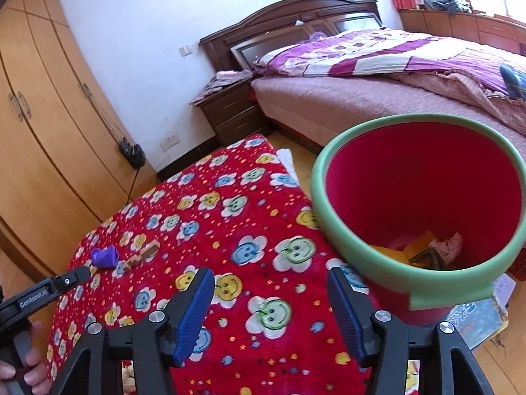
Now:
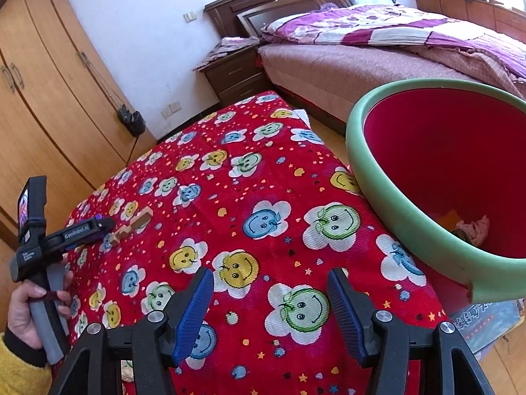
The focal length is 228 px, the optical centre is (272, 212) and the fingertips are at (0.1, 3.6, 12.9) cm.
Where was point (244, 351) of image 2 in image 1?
[230, 345]
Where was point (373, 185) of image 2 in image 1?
[327, 223]
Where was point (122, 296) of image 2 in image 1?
[136, 311]
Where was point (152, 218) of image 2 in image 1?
[159, 249]
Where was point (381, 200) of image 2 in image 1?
[331, 233]
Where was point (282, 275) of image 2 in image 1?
[258, 290]
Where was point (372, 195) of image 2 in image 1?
[326, 231]
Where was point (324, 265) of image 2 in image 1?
[288, 282]
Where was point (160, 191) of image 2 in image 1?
[165, 227]
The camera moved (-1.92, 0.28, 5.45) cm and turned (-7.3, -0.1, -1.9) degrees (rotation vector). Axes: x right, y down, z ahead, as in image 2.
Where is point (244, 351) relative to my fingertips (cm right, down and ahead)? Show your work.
In image 1: (230, 345)
Lens distortion: too large to triangulate
Estimated depth: about 11.4 cm
Right of the camera: about -1.6 cm
Down from the camera: about 8.1 cm
From the fingertips = (right, down, depth) - fingertips = (-1.6, 8.1, 11.4) - (0.1, 3.6, 12.9) = (-1.7, 4.5, -1.5) cm
Between the fingers? no
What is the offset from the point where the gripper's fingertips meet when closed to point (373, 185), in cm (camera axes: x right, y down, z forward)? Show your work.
In image 1: (327, 223)
Lens distortion: too large to triangulate
Estimated depth: about 13.4 cm
Right of the camera: about 6.5 cm
Down from the camera: about -1.7 cm
From the fingertips = (right, down, depth) - fingertips = (6.5, -1.7, 13.4) - (0.1, 3.6, 12.9) = (6.4, -5.3, 0.5) cm
Between the fingers? no
